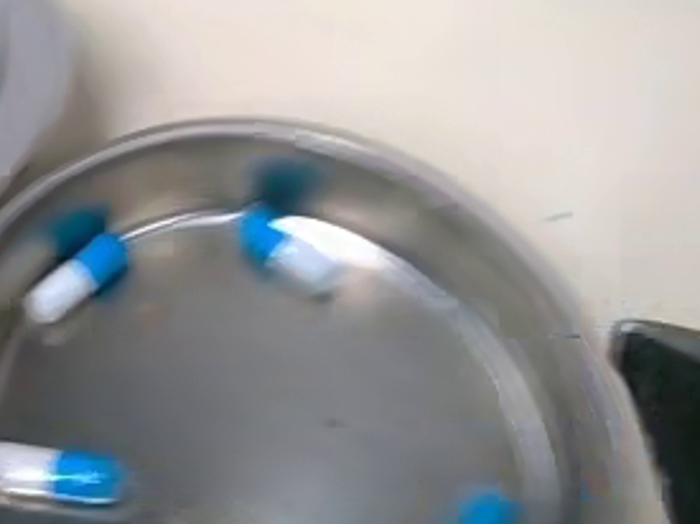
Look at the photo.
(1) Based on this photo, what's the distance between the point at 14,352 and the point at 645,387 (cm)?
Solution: 11.2
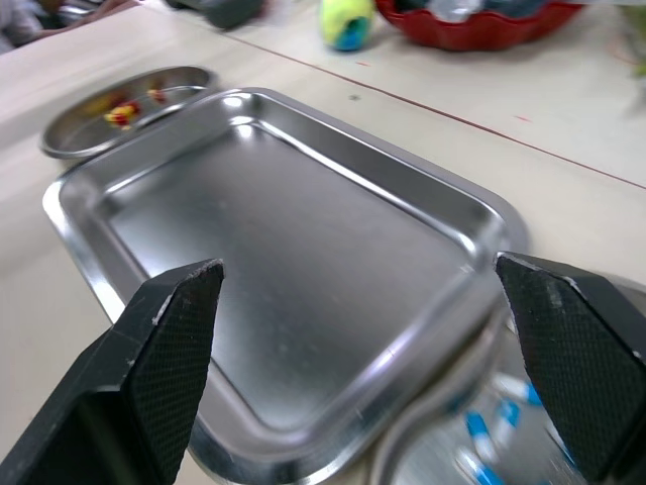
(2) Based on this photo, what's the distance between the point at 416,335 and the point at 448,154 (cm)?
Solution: 15.8
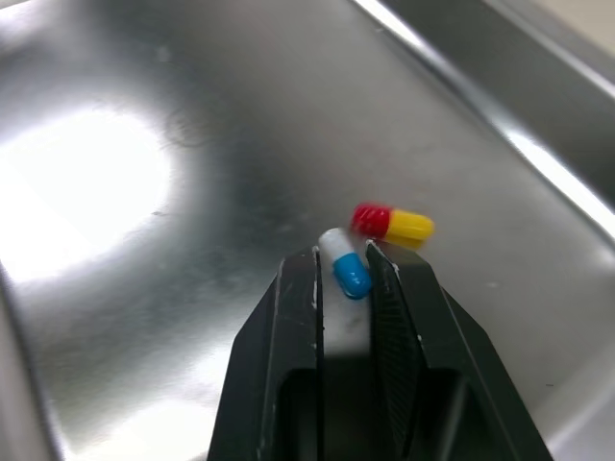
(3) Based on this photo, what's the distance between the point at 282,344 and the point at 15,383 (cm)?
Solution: 7.1
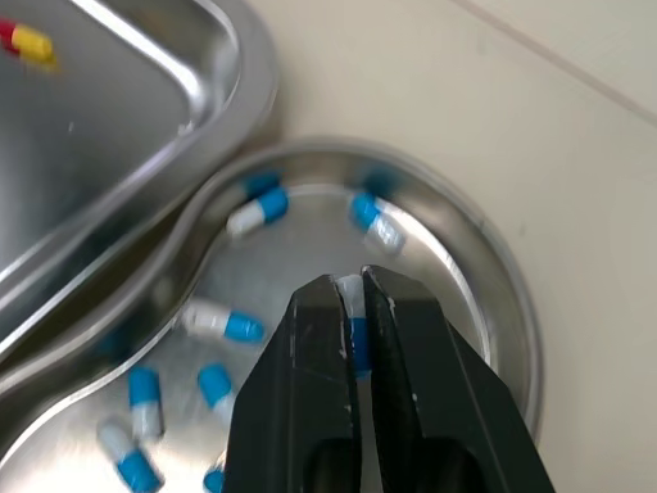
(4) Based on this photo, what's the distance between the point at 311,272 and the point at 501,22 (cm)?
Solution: 14.4
